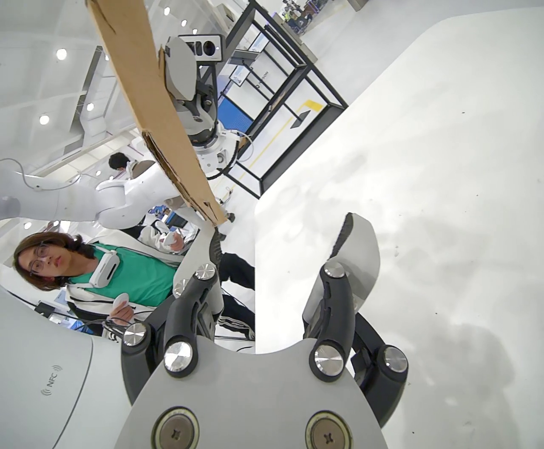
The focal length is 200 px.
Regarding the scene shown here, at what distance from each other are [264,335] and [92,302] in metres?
0.82

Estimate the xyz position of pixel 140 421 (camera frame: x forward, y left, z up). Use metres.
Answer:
(0.046, 0.028, -0.048)

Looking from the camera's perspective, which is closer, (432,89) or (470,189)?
(470,189)

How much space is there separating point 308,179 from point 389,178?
0.19m

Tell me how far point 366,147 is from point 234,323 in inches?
30.80

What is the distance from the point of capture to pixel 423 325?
16.5 cm

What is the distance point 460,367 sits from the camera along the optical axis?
132 mm

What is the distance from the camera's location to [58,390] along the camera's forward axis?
0.24 m

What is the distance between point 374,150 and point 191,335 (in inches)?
14.56

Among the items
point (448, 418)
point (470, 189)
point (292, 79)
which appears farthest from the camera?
point (292, 79)

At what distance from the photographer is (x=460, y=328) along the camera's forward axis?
14.4 centimetres

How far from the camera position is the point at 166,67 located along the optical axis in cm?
18.1

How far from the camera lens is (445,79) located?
27.1 centimetres

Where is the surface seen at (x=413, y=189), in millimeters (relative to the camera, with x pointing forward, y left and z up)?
(236, -188, 40)

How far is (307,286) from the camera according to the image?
29.7 cm

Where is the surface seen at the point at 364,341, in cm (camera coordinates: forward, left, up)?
(7.5, -4.0, -4.5)

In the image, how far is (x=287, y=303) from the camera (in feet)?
1.02

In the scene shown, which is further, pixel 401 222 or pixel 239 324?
pixel 239 324

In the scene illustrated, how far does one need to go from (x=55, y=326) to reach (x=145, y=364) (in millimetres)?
401

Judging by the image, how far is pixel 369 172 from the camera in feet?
1.02

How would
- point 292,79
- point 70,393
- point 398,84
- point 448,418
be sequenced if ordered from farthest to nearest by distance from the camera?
point 292,79 > point 398,84 > point 70,393 > point 448,418

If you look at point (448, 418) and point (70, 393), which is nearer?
point (448, 418)

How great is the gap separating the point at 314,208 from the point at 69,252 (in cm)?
94.9
